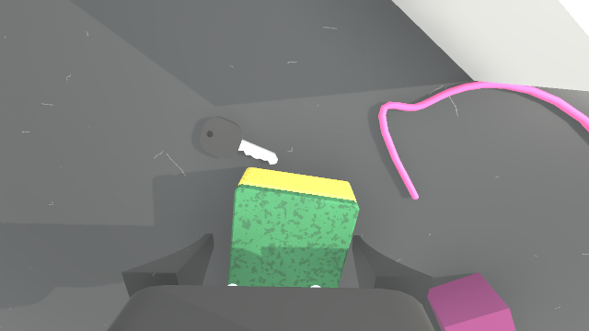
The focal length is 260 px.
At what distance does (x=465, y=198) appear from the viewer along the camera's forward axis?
16.0 cm

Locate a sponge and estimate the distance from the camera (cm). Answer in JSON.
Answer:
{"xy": [290, 230], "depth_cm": 13.5}

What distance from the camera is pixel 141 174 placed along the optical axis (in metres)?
0.160

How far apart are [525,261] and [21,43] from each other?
1.063 feet

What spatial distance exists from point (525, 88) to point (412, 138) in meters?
0.058

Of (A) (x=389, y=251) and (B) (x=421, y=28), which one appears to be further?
(A) (x=389, y=251)

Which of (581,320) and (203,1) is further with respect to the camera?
(581,320)

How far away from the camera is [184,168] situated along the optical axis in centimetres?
15.8

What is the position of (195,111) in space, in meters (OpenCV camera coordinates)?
(-0.055, -0.030, 0.145)

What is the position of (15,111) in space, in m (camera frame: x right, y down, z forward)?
(-0.158, -0.030, 0.148)

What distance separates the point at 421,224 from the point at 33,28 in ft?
0.790

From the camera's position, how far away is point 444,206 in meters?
0.162

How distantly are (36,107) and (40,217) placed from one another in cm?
7.6

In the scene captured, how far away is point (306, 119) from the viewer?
14.5 cm

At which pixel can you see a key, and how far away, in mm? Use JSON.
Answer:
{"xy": [230, 141], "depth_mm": 147}

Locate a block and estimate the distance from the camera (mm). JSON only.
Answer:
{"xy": [469, 306], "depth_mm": 164}

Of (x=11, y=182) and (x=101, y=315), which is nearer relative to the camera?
(x=11, y=182)

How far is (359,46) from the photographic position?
131 mm

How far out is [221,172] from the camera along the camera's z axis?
0.158 meters

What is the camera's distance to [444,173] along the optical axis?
154mm
